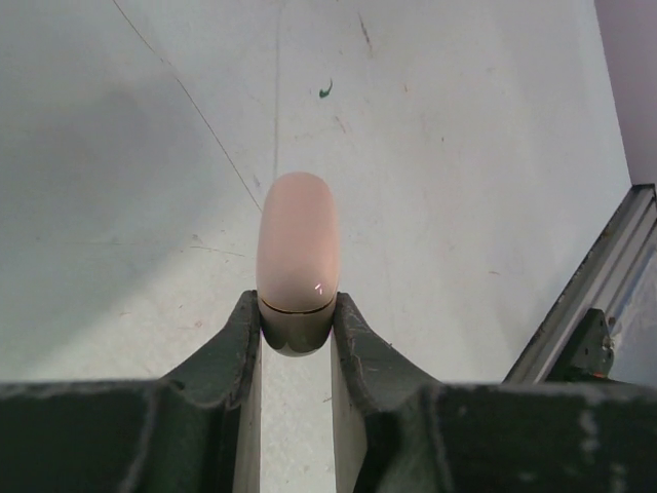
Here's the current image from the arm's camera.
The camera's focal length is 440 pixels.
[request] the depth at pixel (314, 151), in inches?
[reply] 8.8 in
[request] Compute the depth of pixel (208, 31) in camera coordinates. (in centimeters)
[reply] 18.7 cm
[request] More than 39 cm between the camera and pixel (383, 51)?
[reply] no
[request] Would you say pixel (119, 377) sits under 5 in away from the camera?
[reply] no
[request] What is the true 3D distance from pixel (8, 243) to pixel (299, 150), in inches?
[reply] 5.0 in
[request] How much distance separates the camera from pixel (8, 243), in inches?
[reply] 5.6 in
